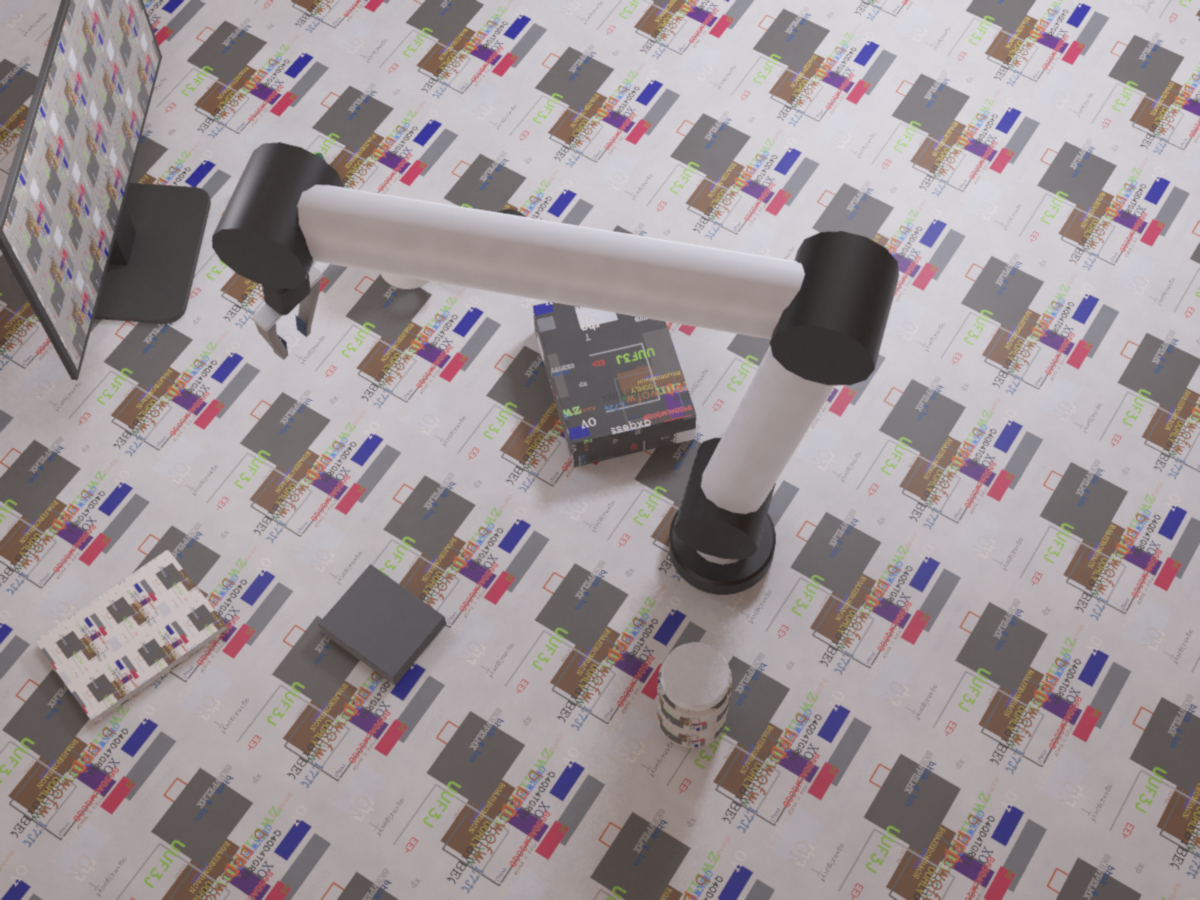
Query: From this vantage point, how far off is the spot at pixel <742, 748>?
Result: about 2.09 m
Query: What's the camera depth reading for the monitor @ <89, 184>?
Result: about 2.20 m
Query: what depth is the box @ <382, 624> at
Result: about 2.14 m
Query: Checking: how far is the spot at pixel <335, 610> from my camera right now?
Result: about 2.15 m
Query: The spot at pixel <689, 583> is how far from the book @ <131, 636>?
Result: about 0.68 m
